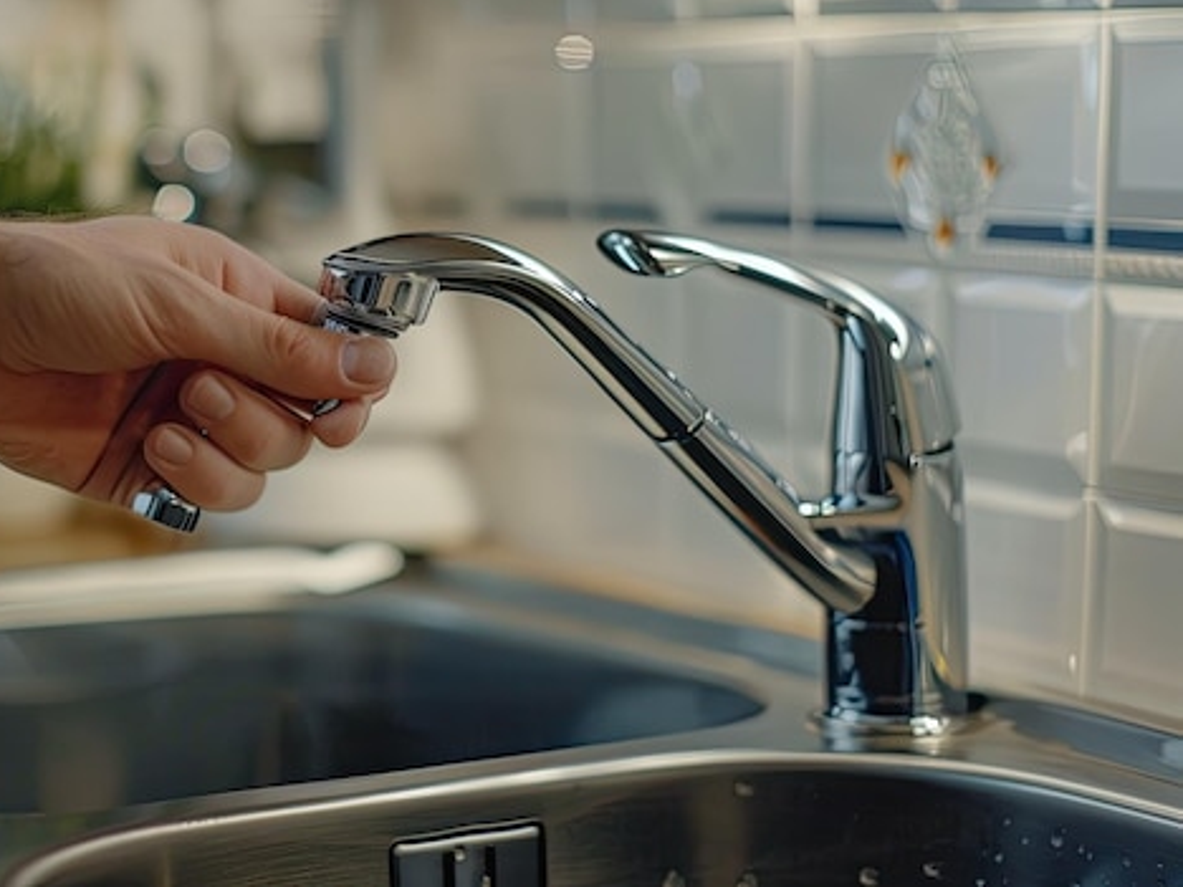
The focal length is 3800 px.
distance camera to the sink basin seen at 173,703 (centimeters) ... 131.6
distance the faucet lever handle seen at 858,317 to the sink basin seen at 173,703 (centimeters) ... 30.2
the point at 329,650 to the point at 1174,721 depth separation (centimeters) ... 20.4
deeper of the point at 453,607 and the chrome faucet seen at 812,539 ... point at 453,607
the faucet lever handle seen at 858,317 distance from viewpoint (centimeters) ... 115.5
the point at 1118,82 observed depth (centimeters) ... 117.2
